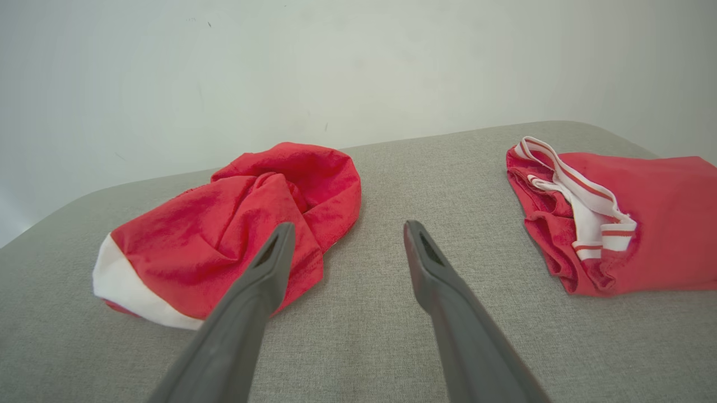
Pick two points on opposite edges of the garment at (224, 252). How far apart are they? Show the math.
Real size: about 20.7 cm
Edge pixels: (125, 311), (358, 175)
Apparent size = sqrt((358 - 125)^2 + (311 - 175)^2) = 270 px
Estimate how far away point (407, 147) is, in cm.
43.4
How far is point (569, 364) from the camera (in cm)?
16.0
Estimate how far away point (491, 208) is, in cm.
26.7
